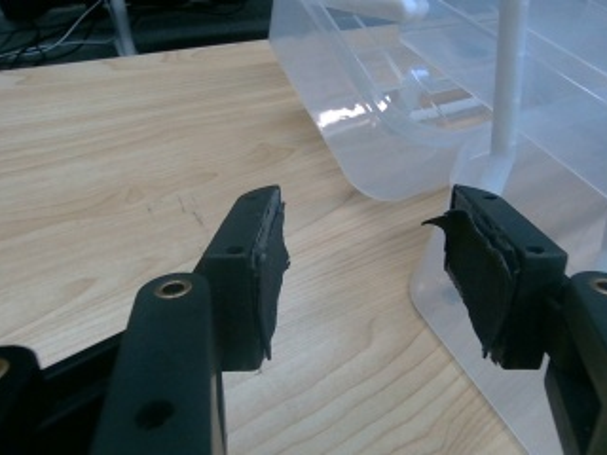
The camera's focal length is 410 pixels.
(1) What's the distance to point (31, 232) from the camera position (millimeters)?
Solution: 264 mm
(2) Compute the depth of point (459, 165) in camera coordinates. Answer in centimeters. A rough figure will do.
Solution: 19 cm
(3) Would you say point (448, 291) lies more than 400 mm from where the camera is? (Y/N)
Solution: N
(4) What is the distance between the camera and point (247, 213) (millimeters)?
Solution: 98 mm
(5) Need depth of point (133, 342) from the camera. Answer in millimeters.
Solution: 64 mm
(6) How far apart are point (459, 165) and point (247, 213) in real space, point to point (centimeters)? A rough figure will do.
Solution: 13 cm
